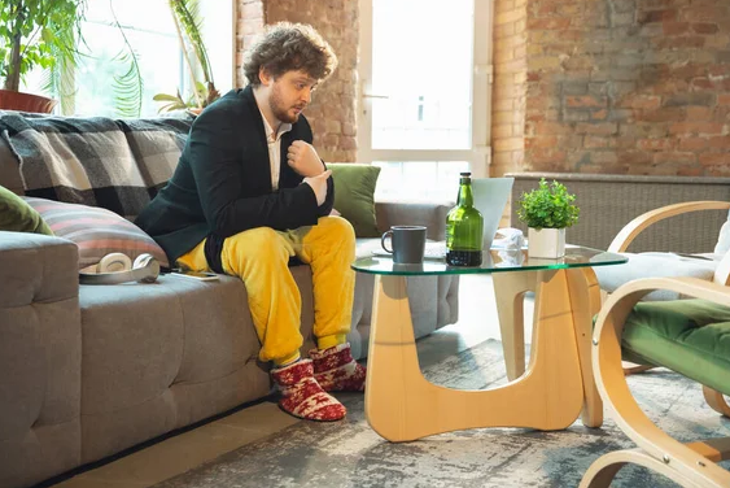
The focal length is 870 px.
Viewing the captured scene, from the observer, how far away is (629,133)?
536 centimetres

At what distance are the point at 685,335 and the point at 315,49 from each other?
1.44m

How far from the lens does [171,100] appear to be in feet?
14.2

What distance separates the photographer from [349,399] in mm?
2606

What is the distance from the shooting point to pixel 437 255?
2.36m

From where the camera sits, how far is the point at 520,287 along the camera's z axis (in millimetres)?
2553

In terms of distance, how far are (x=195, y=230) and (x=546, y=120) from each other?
347 cm

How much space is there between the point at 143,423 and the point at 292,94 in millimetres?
1051

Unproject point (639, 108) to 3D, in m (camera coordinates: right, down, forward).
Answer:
(1.68, -0.83, 5.31)

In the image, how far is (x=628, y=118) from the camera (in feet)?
17.5

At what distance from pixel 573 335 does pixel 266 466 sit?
2.98ft

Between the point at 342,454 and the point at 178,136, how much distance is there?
1.47 metres

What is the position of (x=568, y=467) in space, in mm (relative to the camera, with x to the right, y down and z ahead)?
(479, 526, 2034)

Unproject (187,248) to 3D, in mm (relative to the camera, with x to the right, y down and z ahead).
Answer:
(-518, 13, 2532)

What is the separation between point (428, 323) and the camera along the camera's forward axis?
3.47m

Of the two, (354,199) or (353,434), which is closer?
(353,434)

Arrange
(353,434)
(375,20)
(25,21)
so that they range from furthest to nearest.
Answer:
(375,20) > (25,21) > (353,434)

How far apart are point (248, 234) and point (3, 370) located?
0.86m

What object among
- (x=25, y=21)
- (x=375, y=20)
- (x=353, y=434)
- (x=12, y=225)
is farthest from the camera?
(x=375, y=20)

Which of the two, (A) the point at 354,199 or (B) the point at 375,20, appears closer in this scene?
(A) the point at 354,199

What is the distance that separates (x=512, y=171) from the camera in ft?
18.4

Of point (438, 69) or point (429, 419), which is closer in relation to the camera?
point (429, 419)

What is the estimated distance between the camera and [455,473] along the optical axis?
2.00 m
